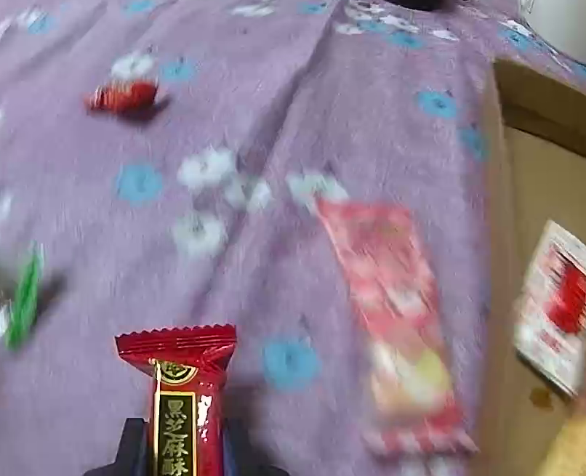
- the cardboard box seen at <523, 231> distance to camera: 18.5 centimetres
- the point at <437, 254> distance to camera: 17.6 centimetres
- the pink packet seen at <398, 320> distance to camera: 13.9 centimetres
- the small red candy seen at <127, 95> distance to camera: 21.0 centimetres
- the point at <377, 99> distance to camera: 23.1 centimetres
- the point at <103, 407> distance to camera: 13.1 centimetres
